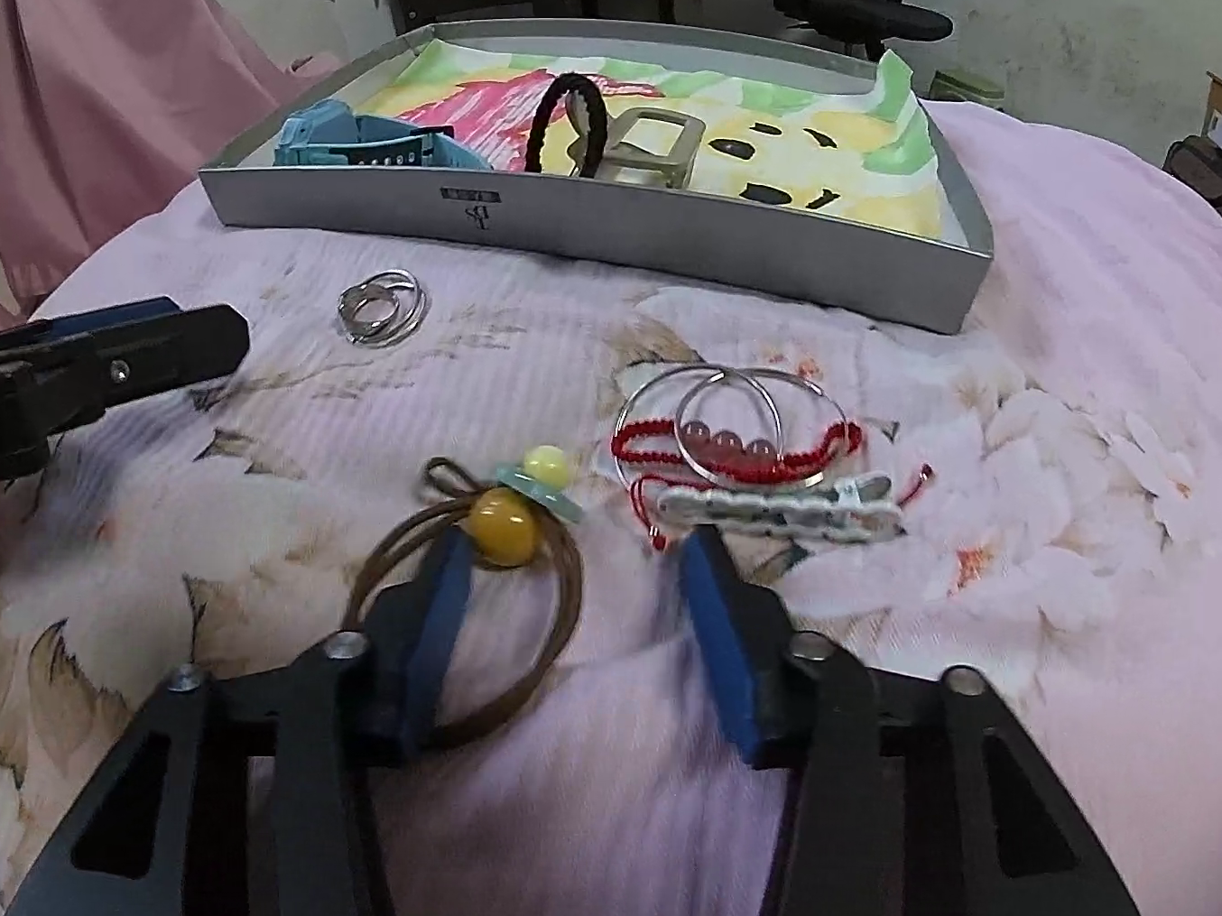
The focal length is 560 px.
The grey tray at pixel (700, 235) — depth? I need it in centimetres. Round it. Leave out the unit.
17

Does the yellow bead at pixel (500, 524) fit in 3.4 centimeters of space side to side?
yes

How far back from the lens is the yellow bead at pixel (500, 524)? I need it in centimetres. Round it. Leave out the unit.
11

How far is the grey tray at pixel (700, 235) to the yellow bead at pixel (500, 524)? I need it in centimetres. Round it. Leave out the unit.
11

